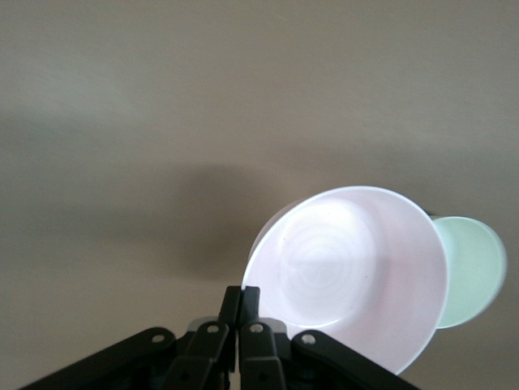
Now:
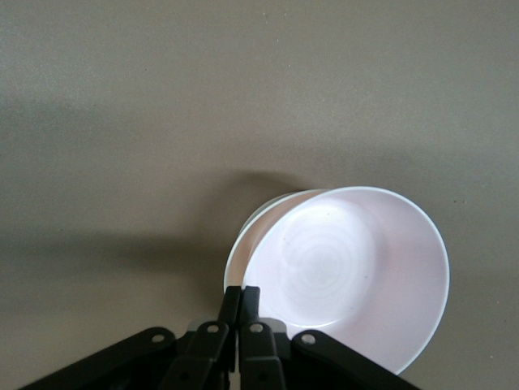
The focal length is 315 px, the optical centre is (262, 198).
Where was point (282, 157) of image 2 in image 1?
[409, 191]
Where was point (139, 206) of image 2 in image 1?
hidden
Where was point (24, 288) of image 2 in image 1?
hidden
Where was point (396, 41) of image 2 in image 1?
[490, 110]
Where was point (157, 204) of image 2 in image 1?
hidden
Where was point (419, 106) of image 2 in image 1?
[507, 153]
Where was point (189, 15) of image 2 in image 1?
[355, 105]
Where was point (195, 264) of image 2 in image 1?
hidden
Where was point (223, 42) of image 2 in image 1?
[375, 120]
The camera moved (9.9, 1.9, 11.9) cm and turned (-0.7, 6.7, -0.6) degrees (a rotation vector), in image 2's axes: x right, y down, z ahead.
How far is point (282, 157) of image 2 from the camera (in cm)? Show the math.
Same point in image 1: (409, 191)
Lens distortion: small
Corrected for the turn = (409, 191) rotated by (0.7, -6.7, 0.6) degrees = (366, 189)
Parallax in x = 366 − 282 = 84 px
Pixels from centre = 366 − 262 = 104 px
Depth = (focal length × move right − pixels from centre × move ahead) ÷ parallax = (315 × 9.9 − 104 × 11.9) ÷ 84 = (3118.5 − 1237.6) ÷ 84 = 1880.9 ÷ 84 = 22.4 cm
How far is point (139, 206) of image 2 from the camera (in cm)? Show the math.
Same point in image 1: hidden, so can't triangulate
Estimated depth ≈ 20.8 cm
